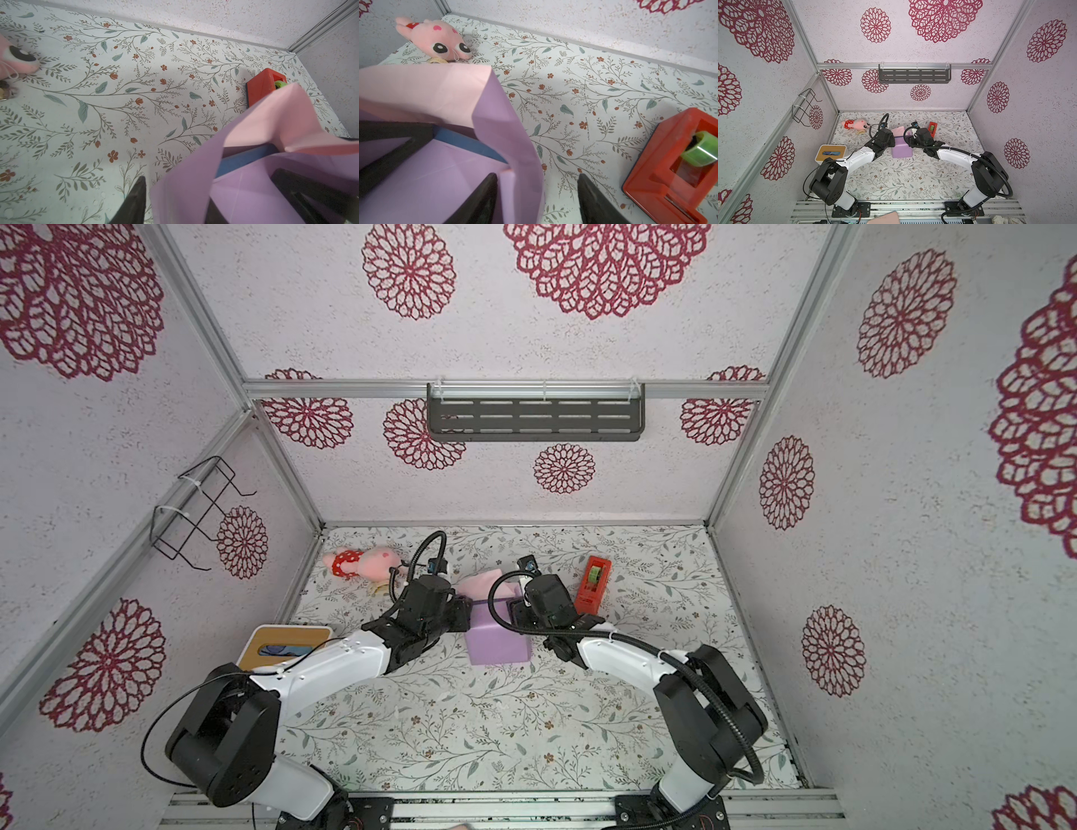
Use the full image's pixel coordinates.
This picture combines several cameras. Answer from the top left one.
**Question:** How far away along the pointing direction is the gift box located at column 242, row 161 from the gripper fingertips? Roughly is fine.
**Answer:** About 2 cm, forward only.

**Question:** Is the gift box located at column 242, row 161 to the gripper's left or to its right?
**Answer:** Right, as far as I can tell.

